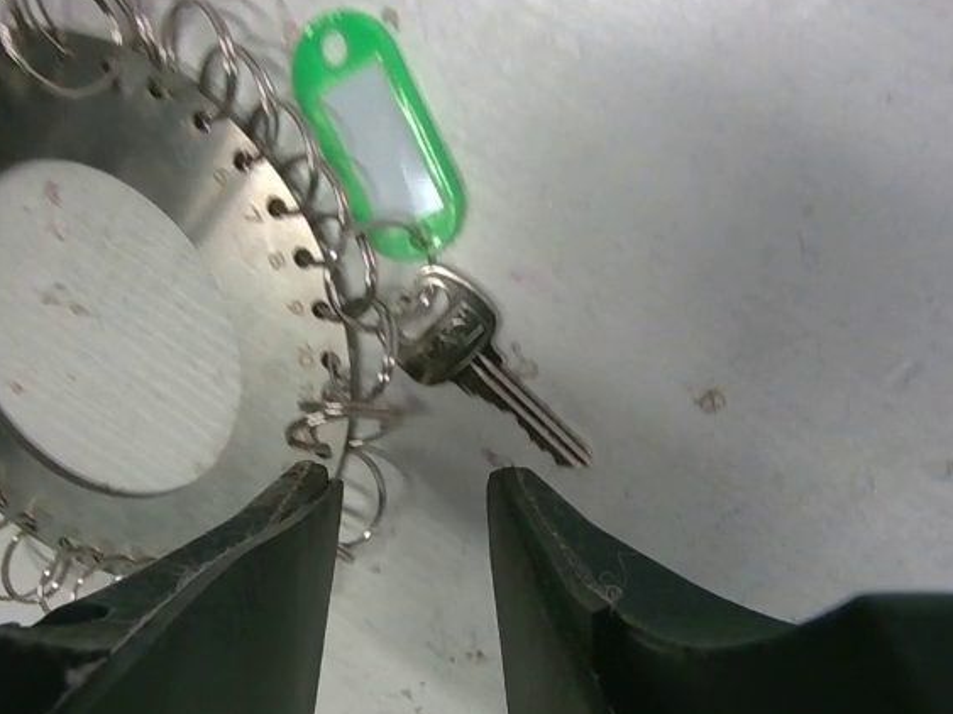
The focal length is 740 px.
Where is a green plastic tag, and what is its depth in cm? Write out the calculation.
Pixel: (358, 95)
Opposite edges: (327, 159), (428, 110)
Apparent size = √((428 − 327)² + (159 − 110)²) = 112 px
Actual size ≈ 2.3 cm
Depth = focal length × actual size ÷ apparent size = 740 × 2.3 ÷ 112 = 15.2 cm
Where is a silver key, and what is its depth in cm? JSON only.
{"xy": [452, 354], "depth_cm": 15.4}
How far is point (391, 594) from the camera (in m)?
0.184
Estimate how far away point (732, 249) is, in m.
0.132
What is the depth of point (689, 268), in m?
0.135
